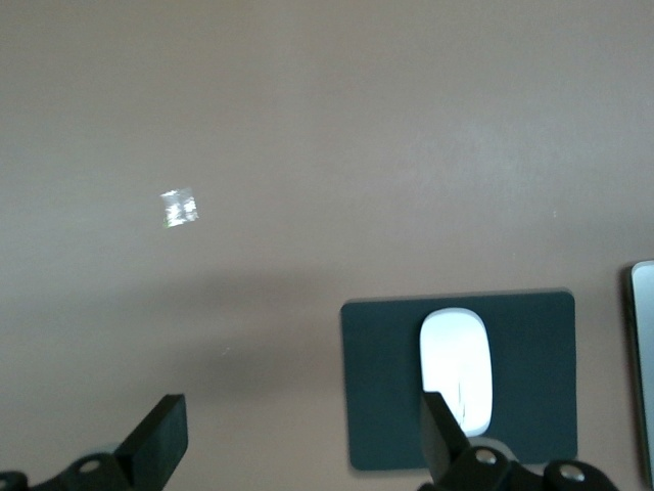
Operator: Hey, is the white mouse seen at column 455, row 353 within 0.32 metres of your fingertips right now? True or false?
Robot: True.
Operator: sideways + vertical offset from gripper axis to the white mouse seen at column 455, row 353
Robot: 0.119 metres right, 0.044 metres down.
